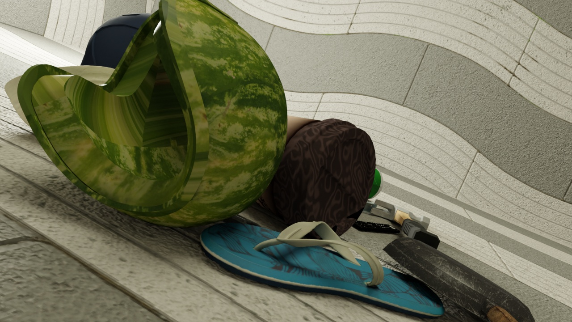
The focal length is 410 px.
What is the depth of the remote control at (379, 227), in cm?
79.1
